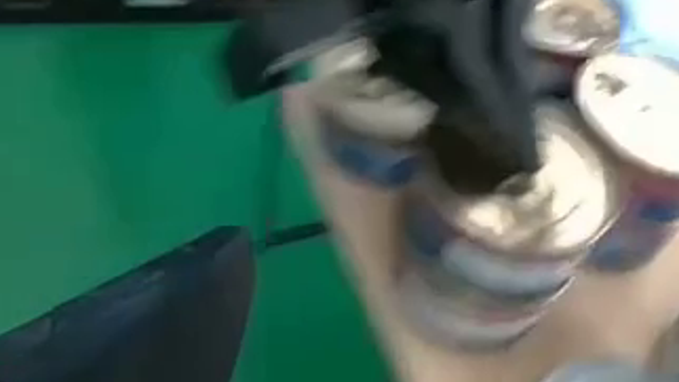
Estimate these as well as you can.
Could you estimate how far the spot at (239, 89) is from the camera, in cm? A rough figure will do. Around 24 centimeters.
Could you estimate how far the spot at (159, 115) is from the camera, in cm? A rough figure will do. Around 58 centimeters.
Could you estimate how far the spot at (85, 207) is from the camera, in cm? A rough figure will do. Around 52 centimeters.
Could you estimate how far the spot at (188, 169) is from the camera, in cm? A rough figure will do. Around 55 centimeters.
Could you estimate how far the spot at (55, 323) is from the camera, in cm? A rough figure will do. Around 8 centimeters.
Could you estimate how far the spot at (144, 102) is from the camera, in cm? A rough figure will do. Around 59 centimeters.
